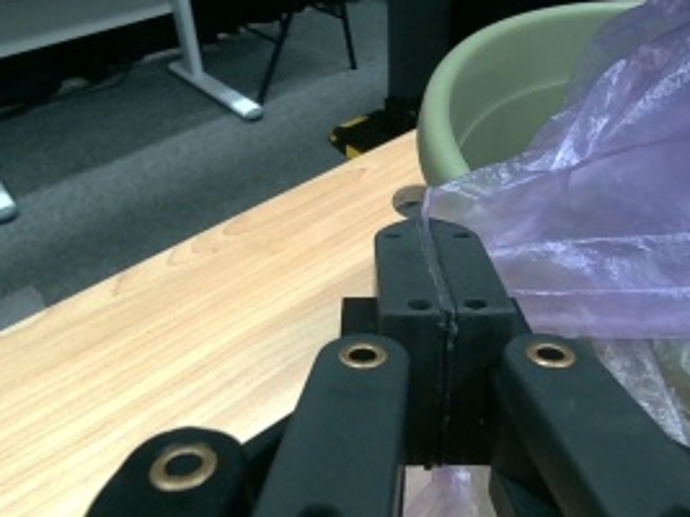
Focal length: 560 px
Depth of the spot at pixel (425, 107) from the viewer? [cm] 16.7
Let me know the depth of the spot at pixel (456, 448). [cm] 8.7
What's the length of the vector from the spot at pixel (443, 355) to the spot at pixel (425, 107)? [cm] 10.3
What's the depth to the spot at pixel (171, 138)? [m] 1.751
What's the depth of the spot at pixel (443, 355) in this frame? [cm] 8.4
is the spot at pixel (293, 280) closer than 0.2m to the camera nope
